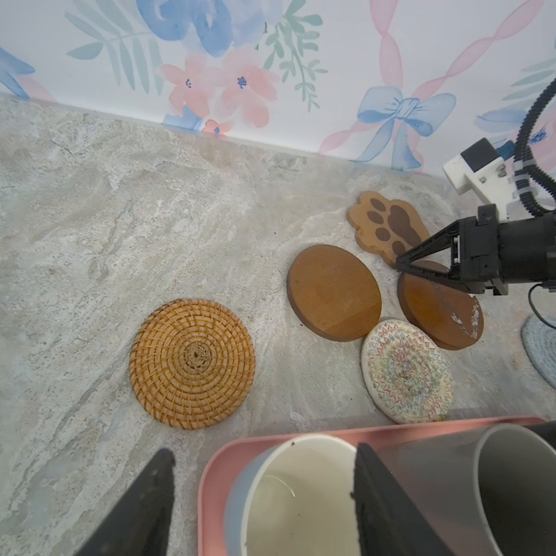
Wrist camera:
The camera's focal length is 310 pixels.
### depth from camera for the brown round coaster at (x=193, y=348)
It's about 273 millimetres away.

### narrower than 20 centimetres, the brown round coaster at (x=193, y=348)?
yes

